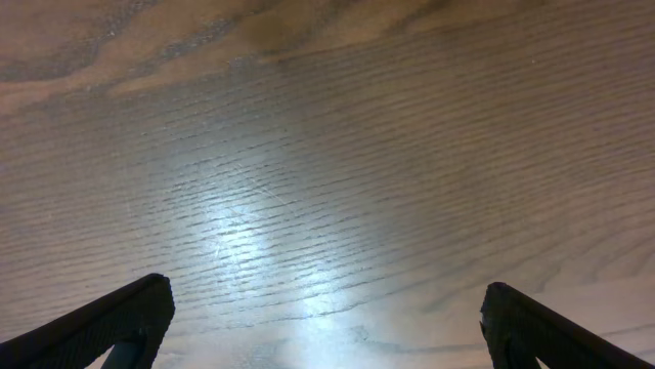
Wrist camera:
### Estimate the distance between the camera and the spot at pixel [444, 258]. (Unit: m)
0.213 m

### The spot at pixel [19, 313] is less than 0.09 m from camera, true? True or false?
False

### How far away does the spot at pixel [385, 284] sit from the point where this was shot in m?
0.220 m

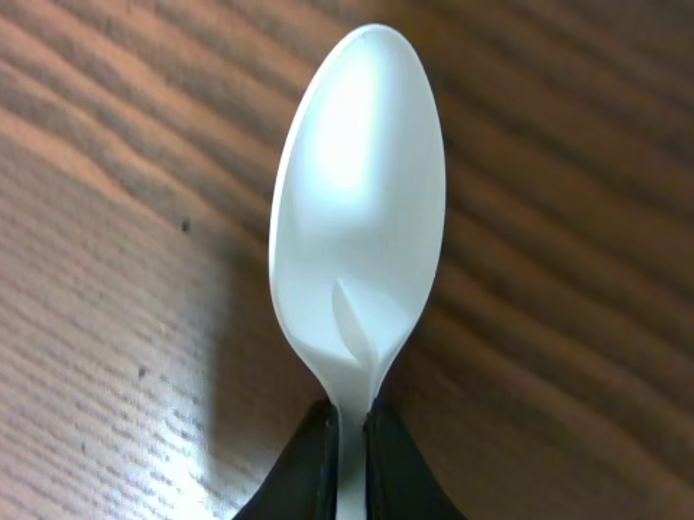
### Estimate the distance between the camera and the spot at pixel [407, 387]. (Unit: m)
0.100 m

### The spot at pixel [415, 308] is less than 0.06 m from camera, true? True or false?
False

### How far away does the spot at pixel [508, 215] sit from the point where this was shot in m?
0.098 m

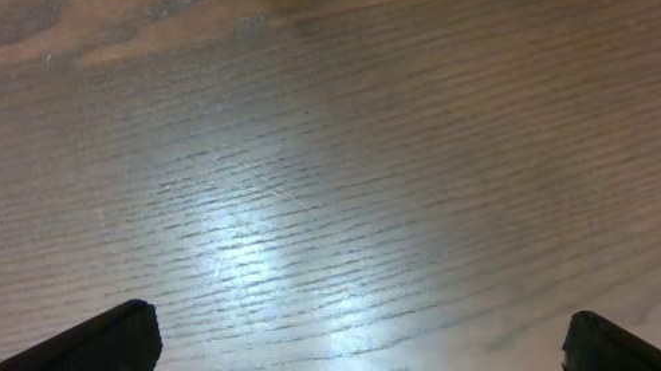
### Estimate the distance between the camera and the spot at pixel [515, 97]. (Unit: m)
0.174 m

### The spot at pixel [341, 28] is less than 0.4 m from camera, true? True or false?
True

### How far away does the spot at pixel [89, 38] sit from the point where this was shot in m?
0.171 m

